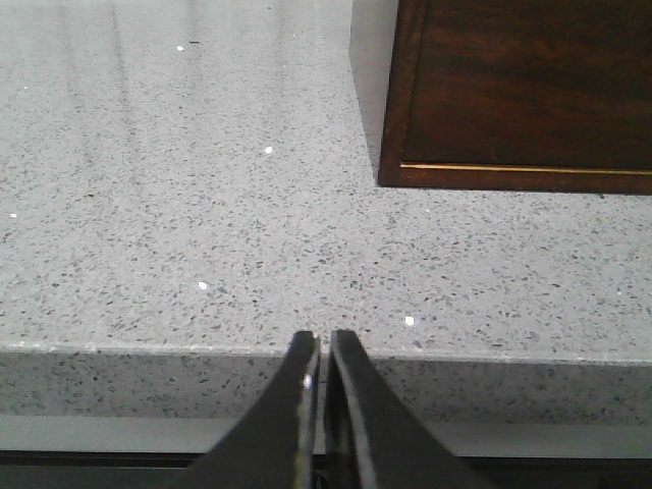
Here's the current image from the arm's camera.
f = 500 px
How much distance separates the camera from the speckled grey countertop at (205, 224)?
=> Somewhere near 25.0 centimetres.
How much distance separates the camera from point (563, 262)?
=> Somewhere near 23.6 centimetres.
How much distance separates the camera from point (386, 378)?
=> Somewhere near 19.3 centimetres.
